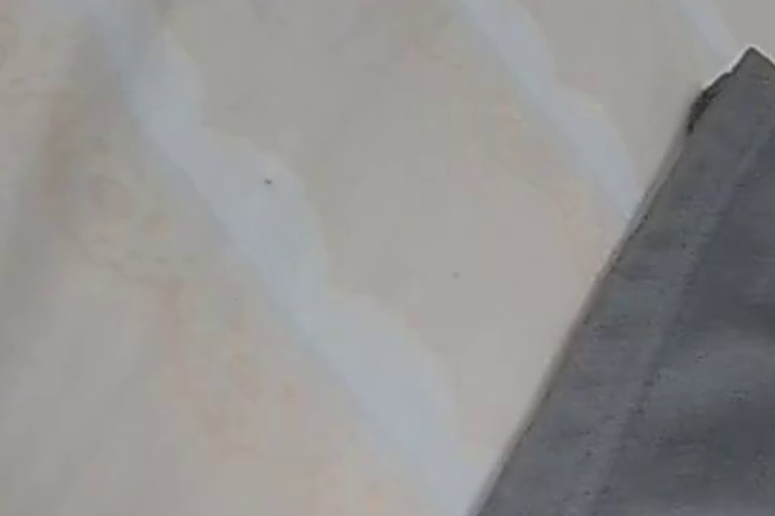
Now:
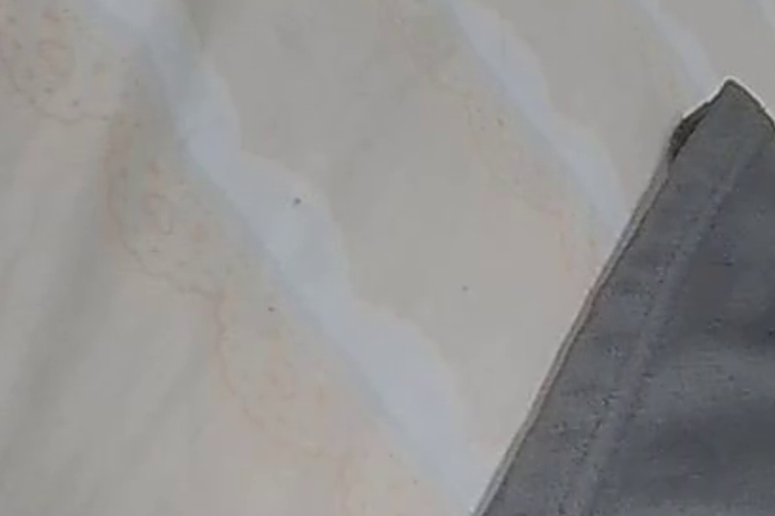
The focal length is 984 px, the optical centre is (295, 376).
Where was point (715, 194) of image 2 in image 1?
[734, 171]
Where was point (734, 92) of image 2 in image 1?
[755, 61]
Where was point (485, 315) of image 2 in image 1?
[477, 303]
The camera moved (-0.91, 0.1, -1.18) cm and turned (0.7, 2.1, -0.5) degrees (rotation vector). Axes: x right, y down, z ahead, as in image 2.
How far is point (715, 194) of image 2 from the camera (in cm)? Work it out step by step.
Same point in image 1: (734, 171)
Lens distortion: too large to triangulate
Depth ≈ 20.4 cm
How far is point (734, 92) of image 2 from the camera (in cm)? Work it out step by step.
Same point in image 1: (755, 61)
Lens distortion: too large to triangulate
Depth ≈ 21.5 cm
